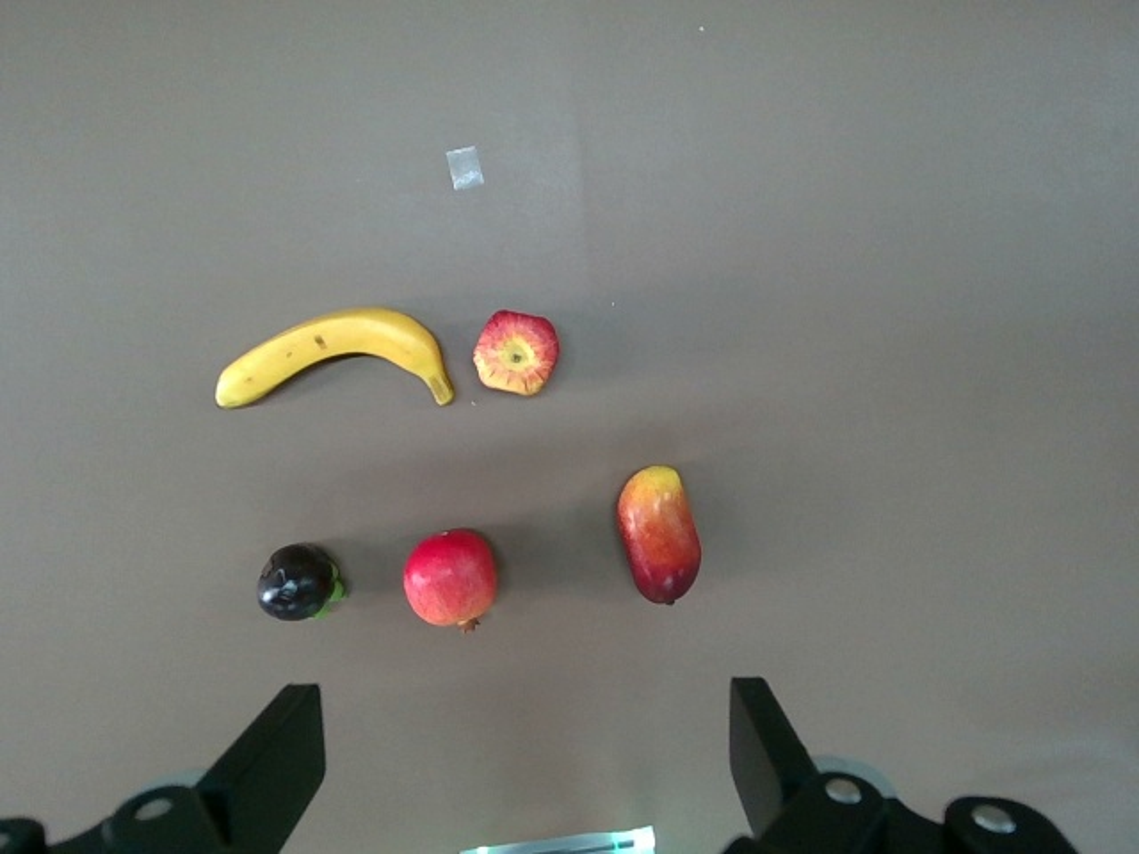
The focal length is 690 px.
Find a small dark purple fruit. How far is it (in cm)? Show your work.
Pixel: (298, 586)
Edge pixels: (292, 544), (305, 618)
Size in the image = √((305 − 292)² + (618 − 544)²) = 75 px
Actual size ≈ 6.3 cm
Depth = focal length × actual size / size in the image = 690 × 6.3 / 75 = 58.0 cm
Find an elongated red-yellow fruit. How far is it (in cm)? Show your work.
Pixel: (654, 516)
Edge pixels: (641, 471), (677, 598)
Size in the image = √((677 − 641)² + (598 − 471)²) = 132 px
Actual size ≈ 11.3 cm
Depth = focal length × actual size / size in the image = 690 × 11.3 / 132 = 59.1 cm
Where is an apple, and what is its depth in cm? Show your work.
Pixel: (516, 351)
Edge pixels: (477, 343), (555, 361)
Size in the image = √((555 − 477)² + (361 − 343)²) = 80 px
Actual size ≈ 6.1 cm
Depth = focal length × actual size / size in the image = 690 × 6.1 / 80 = 52.6 cm
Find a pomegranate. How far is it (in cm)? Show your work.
Pixel: (449, 570)
Edge pixels: (450, 531), (450, 623)
Size in the image = 623 − 531 = 92 px
Actual size ≈ 7.6 cm
Depth = focal length × actual size / size in the image = 690 × 7.6 / 92 = 57.0 cm
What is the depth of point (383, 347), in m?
0.544
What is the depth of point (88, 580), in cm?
60.6
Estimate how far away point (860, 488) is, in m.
0.627
